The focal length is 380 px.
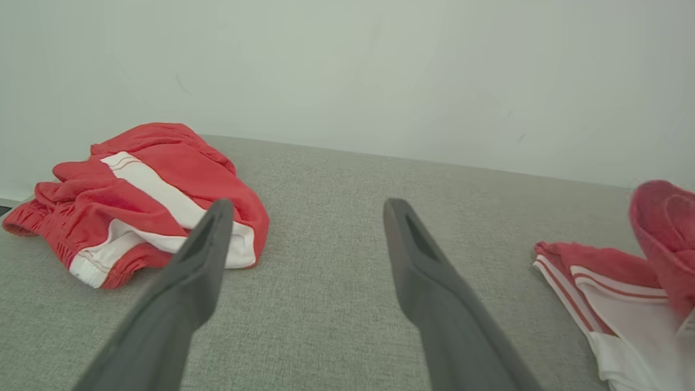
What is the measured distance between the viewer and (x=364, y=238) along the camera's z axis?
30.5 cm

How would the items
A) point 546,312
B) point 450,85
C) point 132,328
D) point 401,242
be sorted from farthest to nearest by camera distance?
point 450,85 → point 546,312 → point 401,242 → point 132,328

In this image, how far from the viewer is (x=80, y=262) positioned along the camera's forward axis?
0.212 metres

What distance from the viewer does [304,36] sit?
0.574 metres

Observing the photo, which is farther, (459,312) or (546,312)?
(546,312)

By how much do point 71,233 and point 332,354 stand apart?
179mm

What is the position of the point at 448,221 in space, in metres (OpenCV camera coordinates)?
(0.089, 0.023, 0.343)

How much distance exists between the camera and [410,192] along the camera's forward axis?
0.384 metres

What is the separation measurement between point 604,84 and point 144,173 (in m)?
0.657

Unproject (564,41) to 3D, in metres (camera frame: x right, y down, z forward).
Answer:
(0.316, -0.226, 0.577)

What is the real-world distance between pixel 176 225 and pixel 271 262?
7.1cm

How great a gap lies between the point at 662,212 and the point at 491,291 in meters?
0.107

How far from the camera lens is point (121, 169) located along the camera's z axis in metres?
0.280

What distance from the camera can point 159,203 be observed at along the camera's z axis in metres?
0.236

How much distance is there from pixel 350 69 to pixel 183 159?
35.4cm

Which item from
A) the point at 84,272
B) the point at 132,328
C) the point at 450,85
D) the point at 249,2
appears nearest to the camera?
the point at 132,328

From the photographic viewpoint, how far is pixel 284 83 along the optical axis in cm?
60.6

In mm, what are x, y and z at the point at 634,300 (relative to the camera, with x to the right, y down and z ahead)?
(193, 71, 267)

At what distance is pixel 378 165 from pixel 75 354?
0.336 metres

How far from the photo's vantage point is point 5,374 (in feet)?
0.570

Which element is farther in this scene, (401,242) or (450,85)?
(450,85)

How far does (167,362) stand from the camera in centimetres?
6.6

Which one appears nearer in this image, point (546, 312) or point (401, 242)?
point (401, 242)
